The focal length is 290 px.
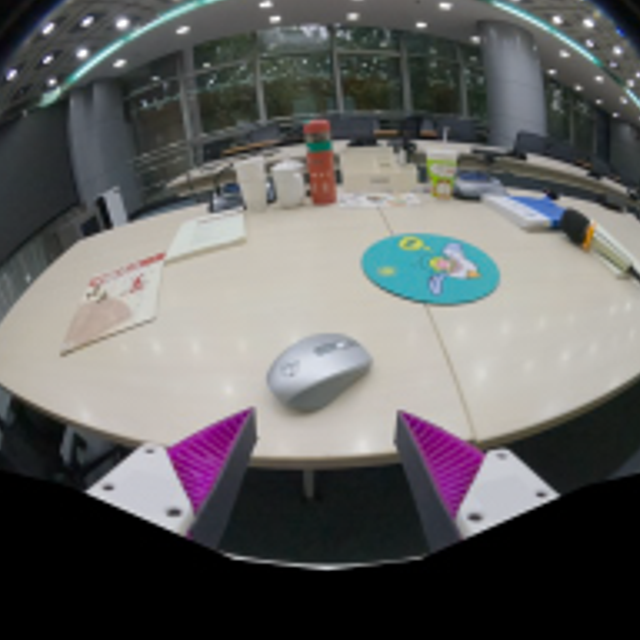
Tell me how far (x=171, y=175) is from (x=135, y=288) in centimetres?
536.1

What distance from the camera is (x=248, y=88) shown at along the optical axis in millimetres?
3832

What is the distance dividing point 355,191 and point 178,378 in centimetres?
69.4

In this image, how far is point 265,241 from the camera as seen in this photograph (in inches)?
21.91

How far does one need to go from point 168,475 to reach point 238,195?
83.6 cm

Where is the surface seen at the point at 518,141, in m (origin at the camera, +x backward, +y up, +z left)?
(-2.516, 2.252, -2.539)

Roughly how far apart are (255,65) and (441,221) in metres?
5.40

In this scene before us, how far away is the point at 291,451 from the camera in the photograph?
0.719 ft

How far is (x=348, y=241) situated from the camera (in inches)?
20.21

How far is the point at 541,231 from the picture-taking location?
50.8 cm

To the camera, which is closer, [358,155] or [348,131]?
[358,155]

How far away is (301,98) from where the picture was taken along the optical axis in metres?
4.07

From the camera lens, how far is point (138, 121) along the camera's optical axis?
369.9 centimetres

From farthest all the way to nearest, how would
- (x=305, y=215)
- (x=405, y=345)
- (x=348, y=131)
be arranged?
(x=348, y=131) > (x=305, y=215) > (x=405, y=345)

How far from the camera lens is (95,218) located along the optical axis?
3157mm

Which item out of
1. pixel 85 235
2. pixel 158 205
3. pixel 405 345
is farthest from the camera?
pixel 158 205

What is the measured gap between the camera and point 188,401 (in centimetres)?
26.6

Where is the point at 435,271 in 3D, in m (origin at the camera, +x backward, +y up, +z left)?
(-0.400, 0.070, -0.168)

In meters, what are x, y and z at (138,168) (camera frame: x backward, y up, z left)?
(-4.248, 2.882, 3.571)

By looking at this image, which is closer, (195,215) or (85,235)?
(195,215)

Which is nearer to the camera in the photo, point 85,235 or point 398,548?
point 398,548

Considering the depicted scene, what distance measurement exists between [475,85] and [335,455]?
21.629 feet

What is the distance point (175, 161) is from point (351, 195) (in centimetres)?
517.7
